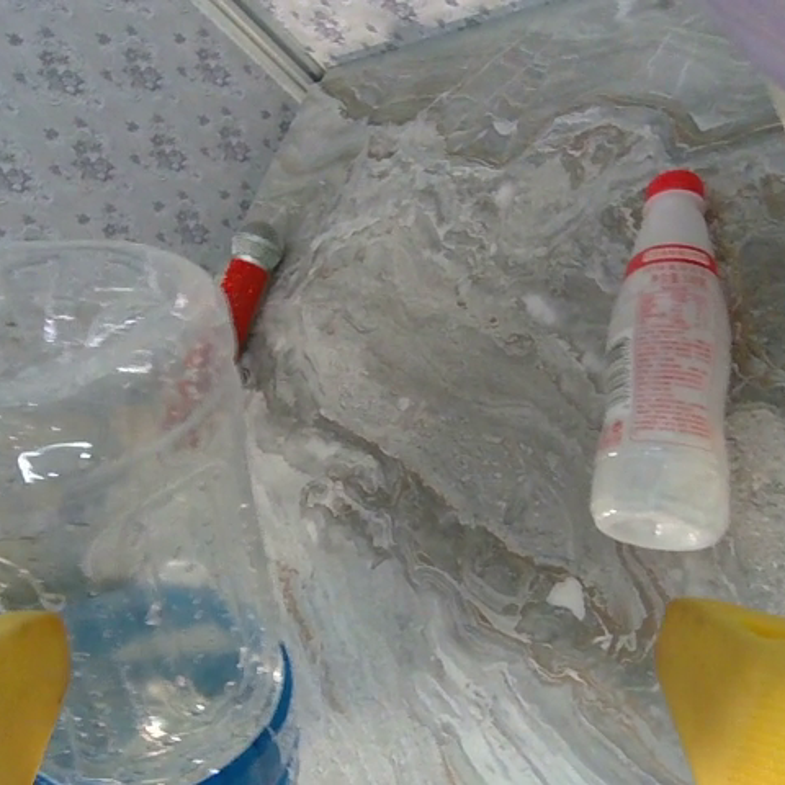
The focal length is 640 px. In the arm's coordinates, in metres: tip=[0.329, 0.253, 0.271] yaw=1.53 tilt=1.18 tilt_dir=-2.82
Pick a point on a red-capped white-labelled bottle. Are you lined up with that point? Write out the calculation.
Red-capped white-labelled bottle: at (663, 376)
Spot straight below the gripper: (776, 747)
Gap right in the picture ≈ 0.017 m (measured parallel to the ground, though from here the point appears left of the landing spot)
Gap up in the picture ≈ 0.138 m
Picture right, in the arm's axes = (cos(yaw), sin(yaw)) = (cos(1.53), sin(1.53)) = (0.041, 0.999)
Picture up, in the arm's axes = (-sin(yaw), cos(yaw)) = (-0.999, 0.041)
Move = gap right * picture right + gap up * picture up = 0.017 * (0.041, 0.999) + 0.138 * (-0.999, 0.041) = (-0.137, 0.023) m
Goal = tip + move = (0.329, 0.253) + (-0.137, 0.023) = (0.192, 0.276) m
Length of the move = sqrt((-0.137)^2 + 0.023^2) = 0.139 m
Lined up (within 0.02 m)? 0.139 >= 0.02, so no
